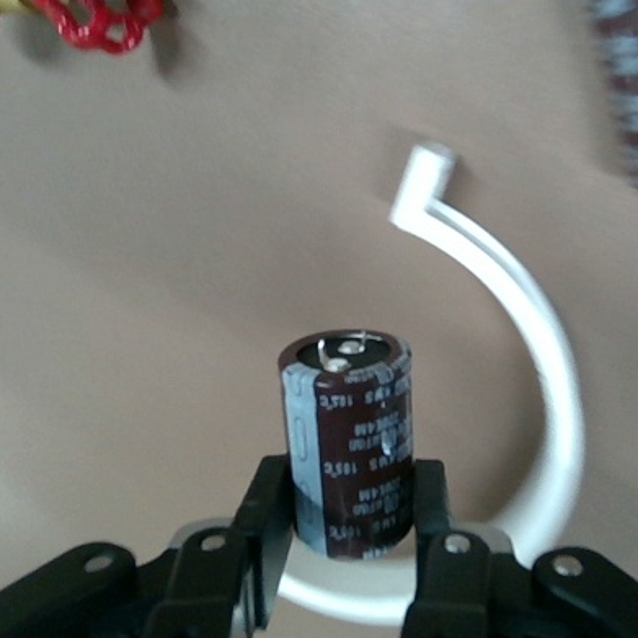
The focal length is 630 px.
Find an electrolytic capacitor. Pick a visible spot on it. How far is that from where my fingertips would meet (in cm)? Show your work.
Where the fingertips would meet: pixel (350, 517), depth ≈ 16.4 cm
Electrolytic capacitor: pixel (348, 439), depth ≈ 13.7 cm
Forward = object depth − fingertip depth = 13.7 − 16.4 = -2.7 cm
Right of the fingertips ≈ 0.1 cm
Down from the fingertips ≈ -2.7 cm
Total distance = √(forward² + right² + down²) = √((-2.7)² + 0.1² + (-2.7)²) = 3.8 cm
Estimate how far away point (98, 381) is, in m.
0.274
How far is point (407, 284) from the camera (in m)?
0.229
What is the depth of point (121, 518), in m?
0.290
